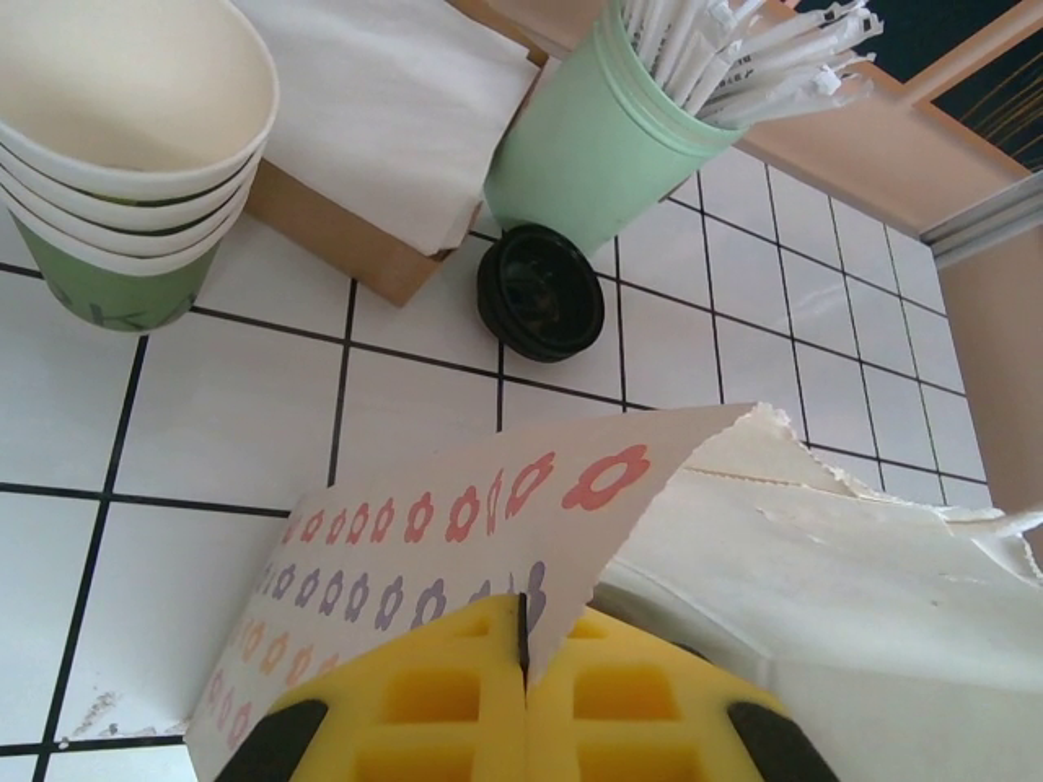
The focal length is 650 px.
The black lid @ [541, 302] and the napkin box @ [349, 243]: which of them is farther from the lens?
It's the black lid.
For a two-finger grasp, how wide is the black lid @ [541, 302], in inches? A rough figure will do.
I'd put it at 3 inches.
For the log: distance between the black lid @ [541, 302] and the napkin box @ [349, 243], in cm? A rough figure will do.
Close to 13 centimeters.
